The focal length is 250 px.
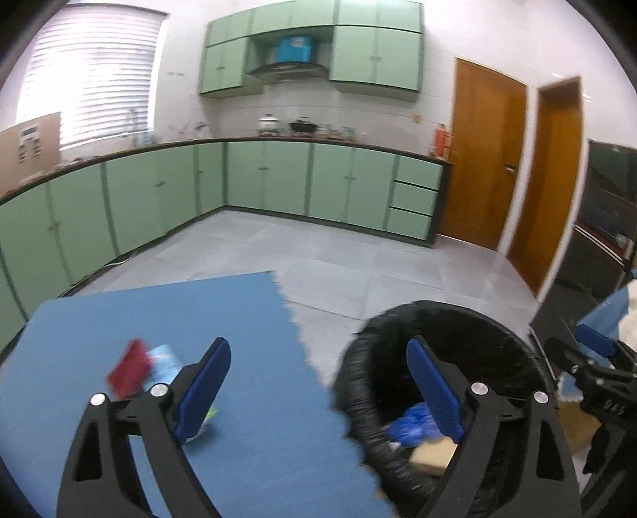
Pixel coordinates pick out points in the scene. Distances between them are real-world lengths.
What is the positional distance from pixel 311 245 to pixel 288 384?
157.0 cm

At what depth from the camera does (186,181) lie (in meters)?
1.750

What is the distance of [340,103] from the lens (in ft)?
6.740

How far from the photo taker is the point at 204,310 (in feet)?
1.138

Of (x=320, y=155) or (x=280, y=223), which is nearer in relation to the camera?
(x=320, y=155)

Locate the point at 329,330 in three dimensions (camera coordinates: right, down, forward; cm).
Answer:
(4.6, 26.0, 105.1)

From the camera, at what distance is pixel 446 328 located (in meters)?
0.377

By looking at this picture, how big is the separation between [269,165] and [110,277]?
163.5 cm

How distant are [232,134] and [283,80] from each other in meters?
0.904

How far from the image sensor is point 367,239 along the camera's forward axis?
199.2 cm

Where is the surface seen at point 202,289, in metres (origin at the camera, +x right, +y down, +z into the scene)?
(-0.203, 0.032, 0.391)

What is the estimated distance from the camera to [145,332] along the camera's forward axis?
0.932 ft

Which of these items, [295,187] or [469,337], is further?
[295,187]

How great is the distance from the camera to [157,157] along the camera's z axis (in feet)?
4.507

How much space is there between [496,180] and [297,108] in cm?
224.2

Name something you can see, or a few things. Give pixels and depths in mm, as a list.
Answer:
- light blue carton [165,361]: 220 mm
- red wrapper [129,369]: 184 mm
- blue foam mat [159,319]: 312 mm

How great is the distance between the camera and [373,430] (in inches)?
7.64

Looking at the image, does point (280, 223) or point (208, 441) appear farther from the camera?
point (280, 223)
